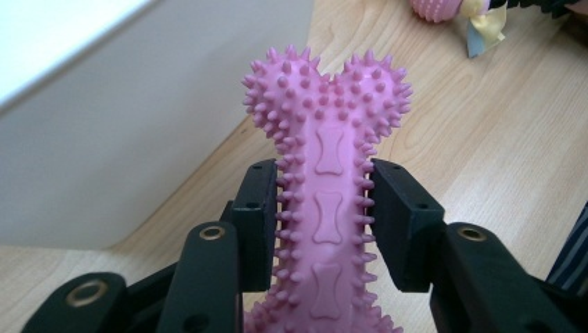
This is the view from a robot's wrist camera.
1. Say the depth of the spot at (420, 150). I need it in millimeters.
252 millimeters from the camera.
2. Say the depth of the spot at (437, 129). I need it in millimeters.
260 millimeters from the camera.
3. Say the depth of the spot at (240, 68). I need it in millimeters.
179 millimeters from the camera.
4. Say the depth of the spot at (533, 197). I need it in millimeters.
245 millimeters from the camera.
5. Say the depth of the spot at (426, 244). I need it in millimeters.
73 millimeters from the camera.
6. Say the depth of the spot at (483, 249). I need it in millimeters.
63 millimeters from the camera.
